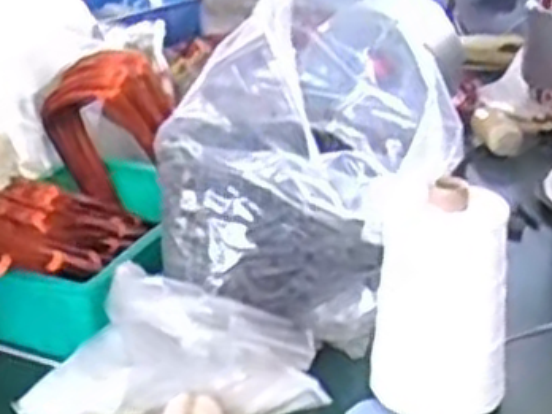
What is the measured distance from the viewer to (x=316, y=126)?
923mm

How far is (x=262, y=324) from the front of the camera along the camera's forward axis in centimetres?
78.3

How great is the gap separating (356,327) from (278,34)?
0.243 meters

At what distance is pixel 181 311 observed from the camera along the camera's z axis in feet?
2.471

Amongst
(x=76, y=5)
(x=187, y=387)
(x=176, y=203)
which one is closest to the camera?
(x=187, y=387)

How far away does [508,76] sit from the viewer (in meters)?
1.648

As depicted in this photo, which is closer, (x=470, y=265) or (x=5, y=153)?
(x=470, y=265)

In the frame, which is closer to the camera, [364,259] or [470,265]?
[470,265]

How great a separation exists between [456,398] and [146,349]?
0.233m

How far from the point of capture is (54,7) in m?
1.254

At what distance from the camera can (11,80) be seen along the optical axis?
3.638ft

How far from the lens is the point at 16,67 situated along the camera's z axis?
1135 mm

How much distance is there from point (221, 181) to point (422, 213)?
0.160m

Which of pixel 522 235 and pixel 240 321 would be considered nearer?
pixel 240 321

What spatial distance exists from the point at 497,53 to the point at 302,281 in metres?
0.998

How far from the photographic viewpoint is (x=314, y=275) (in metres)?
0.806

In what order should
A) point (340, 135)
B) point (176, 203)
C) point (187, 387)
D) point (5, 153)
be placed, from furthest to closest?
point (5, 153) > point (340, 135) > point (176, 203) > point (187, 387)

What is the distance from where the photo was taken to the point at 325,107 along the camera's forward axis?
3.000ft

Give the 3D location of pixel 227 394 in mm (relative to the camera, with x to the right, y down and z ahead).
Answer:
(-34, 134, 743)

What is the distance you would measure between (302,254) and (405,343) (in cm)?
10.4

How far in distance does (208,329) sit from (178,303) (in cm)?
2.9

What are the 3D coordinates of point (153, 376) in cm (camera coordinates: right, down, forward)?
(-8.9, 12.3, 75.9)

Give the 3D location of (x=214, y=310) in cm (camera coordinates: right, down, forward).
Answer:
(-4.4, 7.4, 75.3)
